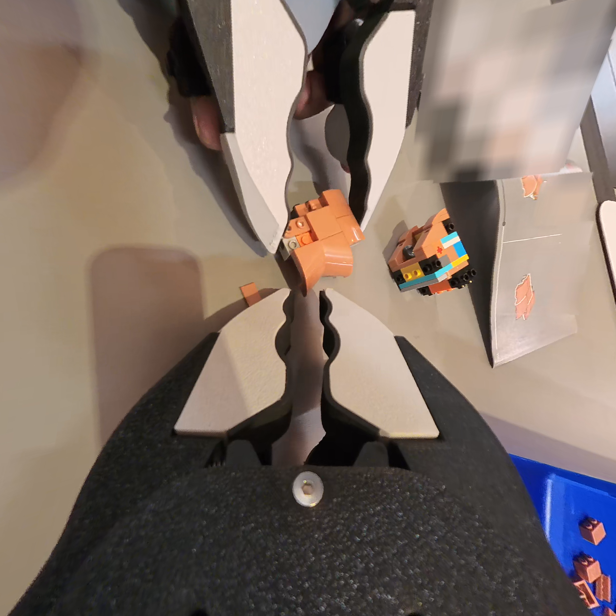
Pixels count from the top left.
Operator: Depth of the spot at pixel (79,209) from the viewer?
Robot: 12.3 cm.
Operator: Roughly how far is the spot at pixel (183,342) from the spot at pixel (79,209) in the actual scene?
Robot: 8.0 cm.
Operator: Quick one: depth of the spot at pixel (355,43)?
Robot: 10.7 cm.
Operator: Depth reading at the spot at pixel (148,293)?
Robot: 12.9 cm.
Operator: For this photo, is the spot at pixel (170,212) or the spot at pixel (254,121) closer to the camera?
Robot: The spot at pixel (254,121).
Operator: Distance, the spot at pixel (355,43) to the spot at pixel (148,293)?
Robot: 14.4 cm.
Operator: Estimate the distance between the camera and the spot at pixel (183,253).
Robot: 13.7 cm.
Operator: How far from the spot at pixel (183,253) is the spot at pixel (170,212)?
Robot: 2.3 cm.
